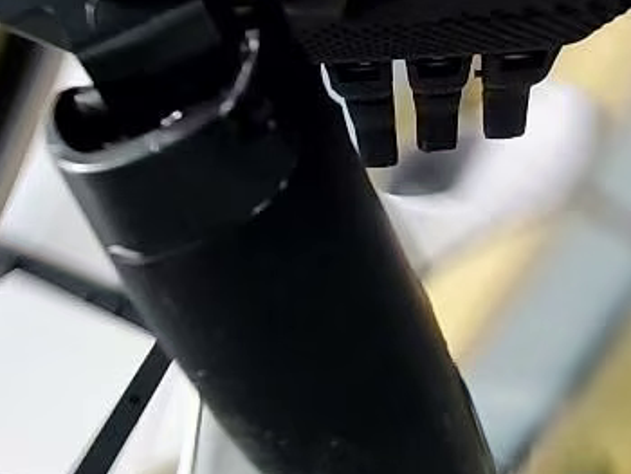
**Depth reading at the surface at (318, 24)? Reply in plain English.**
The z-distance from the camera to the surface at (318, 24) is 0.065 m.

**what depth is the surface at (520, 26) at
Reply in plain English.**
The image puts the surface at (520, 26) at a depth of 0.067 m.

**Is distance camera to the surface at (368, 325) smaller than 0.098 m?**
yes

**Looking at this photo, what's the depth of the surface at (222, 231)? Reply in plain English.**
The surface at (222, 231) is at a depth of 0.064 m.

**Please report the distance between the lens and the surface at (121, 35). Reply in plain English.**
Along the camera's viewing axis, the surface at (121, 35) is 0.056 m out.

